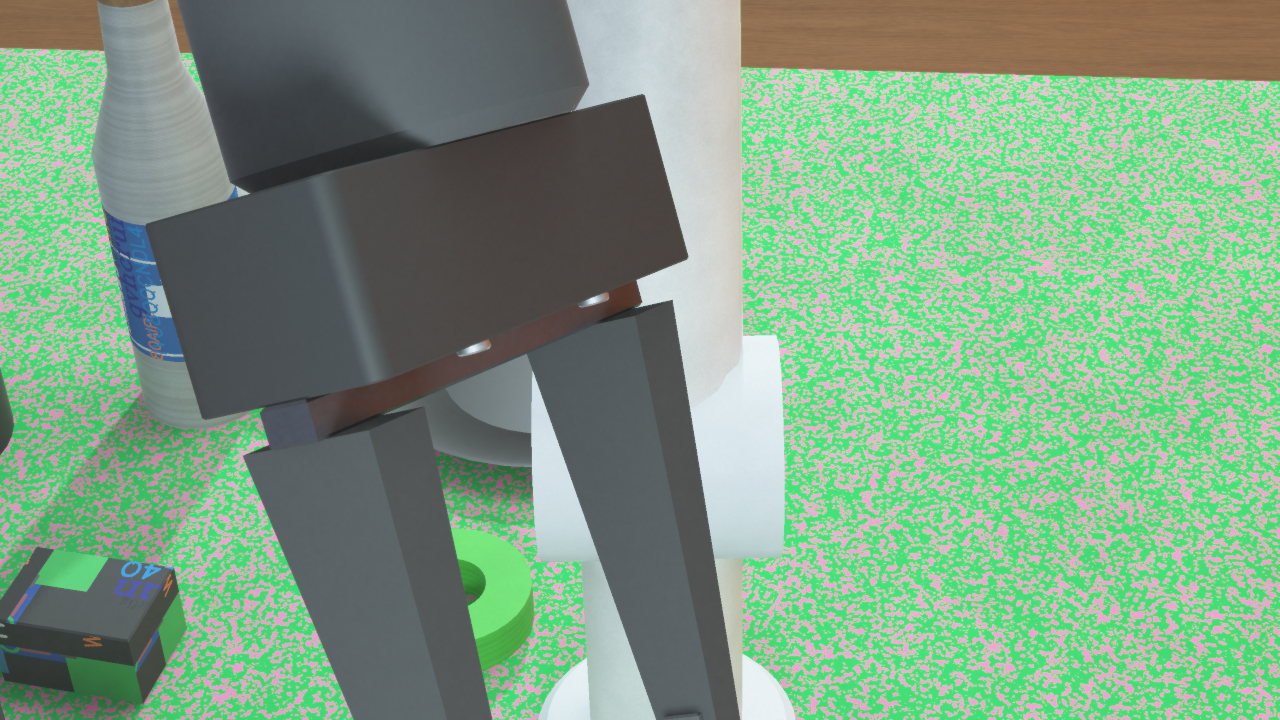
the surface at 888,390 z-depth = 101cm.
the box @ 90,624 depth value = 84cm.
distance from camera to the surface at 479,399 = 100cm.
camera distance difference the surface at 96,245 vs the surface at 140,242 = 19cm.
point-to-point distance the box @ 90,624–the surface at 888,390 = 39cm.
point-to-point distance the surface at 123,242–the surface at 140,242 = 1cm.
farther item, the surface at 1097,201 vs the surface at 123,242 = The surface at 1097,201.
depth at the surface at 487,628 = 86cm.
